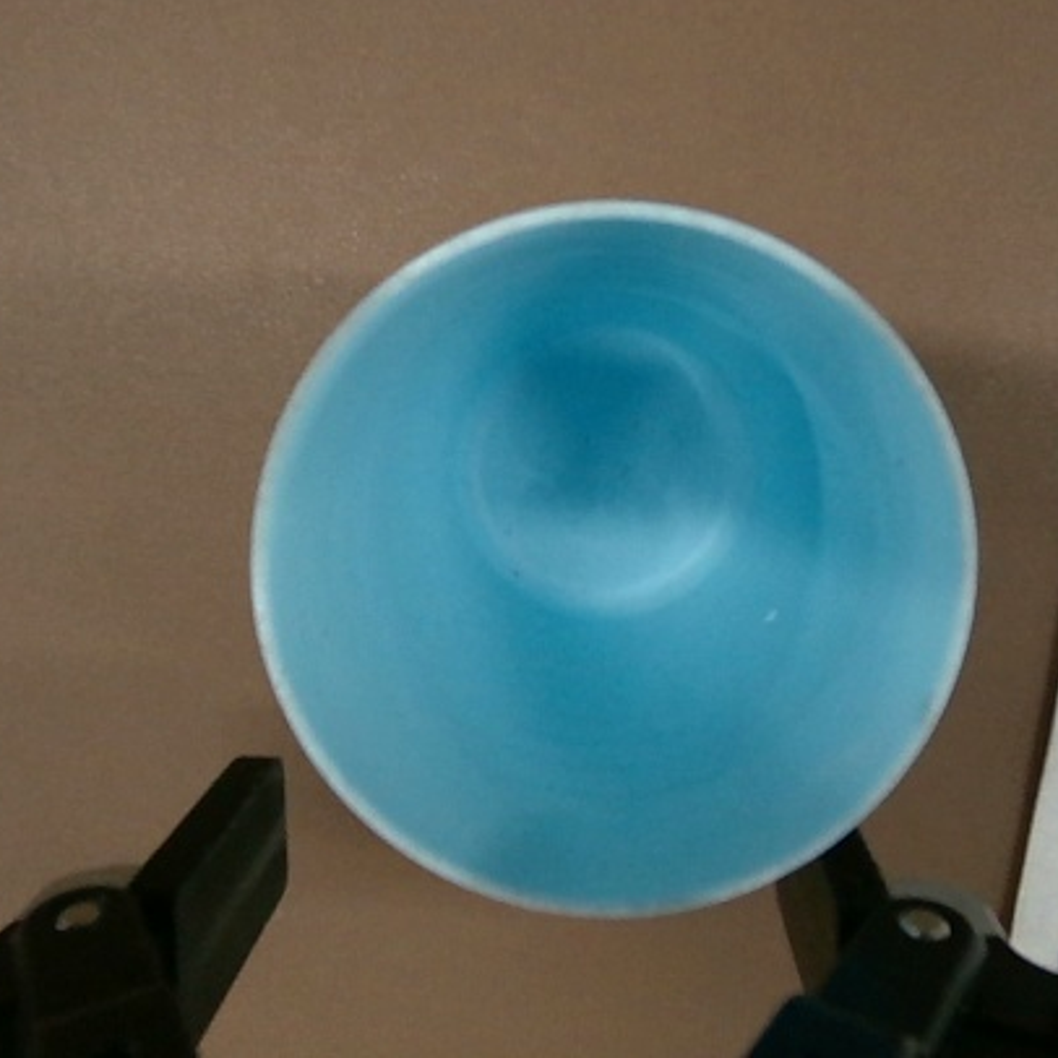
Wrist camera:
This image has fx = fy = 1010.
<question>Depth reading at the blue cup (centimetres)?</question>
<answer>18.9</answer>
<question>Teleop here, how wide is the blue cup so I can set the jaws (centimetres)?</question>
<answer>7.4</answer>
